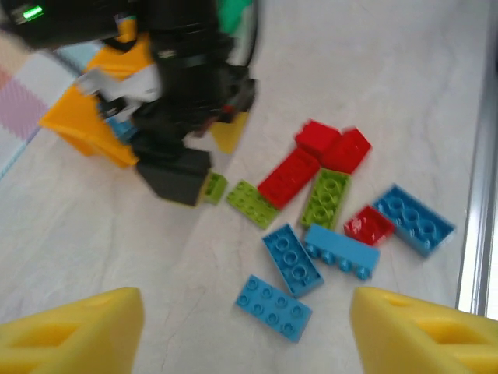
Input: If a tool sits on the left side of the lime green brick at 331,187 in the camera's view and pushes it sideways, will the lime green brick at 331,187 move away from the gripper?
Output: yes
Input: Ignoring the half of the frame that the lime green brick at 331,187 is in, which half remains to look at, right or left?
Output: left
